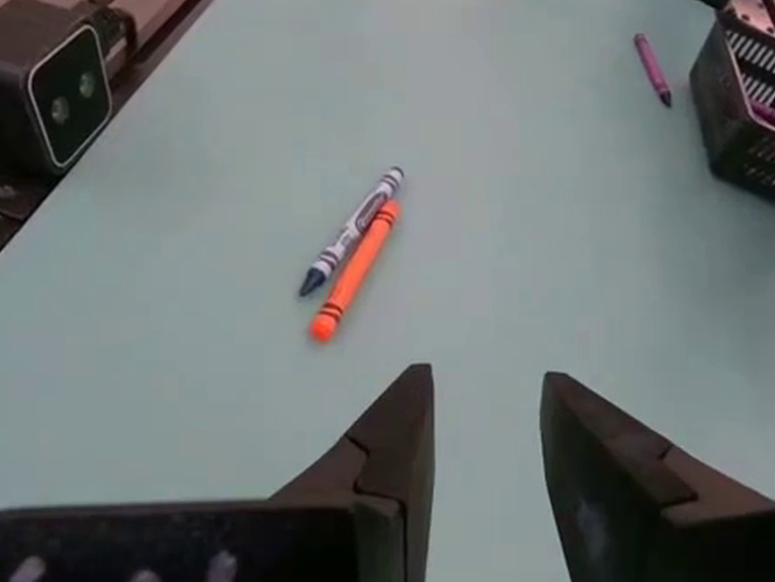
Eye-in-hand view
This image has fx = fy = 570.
The side of the gripper that the blue crayon at [349, 234] is on is the left.
The lateral offset of the orange crayon at [354, 273] from the gripper fingertips is 4.8 cm to the left.
The fingertips would draw even with the orange crayon at [354, 273] after a forward move of 13.7 cm.
The approach-axis offset between the TCP and the blue crayon at [349, 234] is 15.4 cm.
